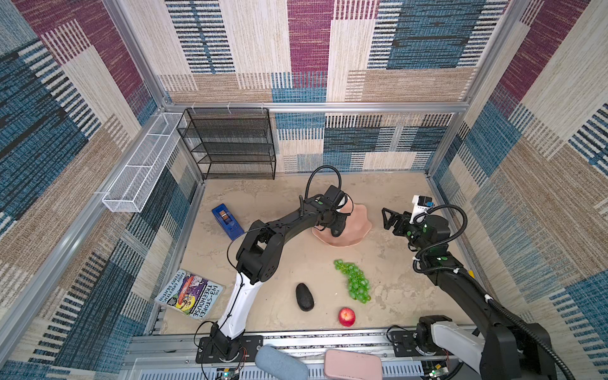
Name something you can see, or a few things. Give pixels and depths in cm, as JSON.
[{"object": "red apple", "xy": [346, 316], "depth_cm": 76.6}, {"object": "green grape bunch", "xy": [359, 287], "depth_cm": 83.1}, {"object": "dark avocado", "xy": [305, 299], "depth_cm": 79.7}, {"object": "blue tape dispenser", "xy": [221, 213], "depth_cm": 99.5}]
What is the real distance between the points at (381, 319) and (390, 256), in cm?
24.5
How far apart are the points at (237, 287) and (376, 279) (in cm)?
52.3
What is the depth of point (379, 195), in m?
1.150
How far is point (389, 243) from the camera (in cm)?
98.1
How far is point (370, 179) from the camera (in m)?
1.220
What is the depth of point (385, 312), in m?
0.822
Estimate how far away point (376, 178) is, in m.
1.218
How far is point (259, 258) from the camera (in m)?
0.575
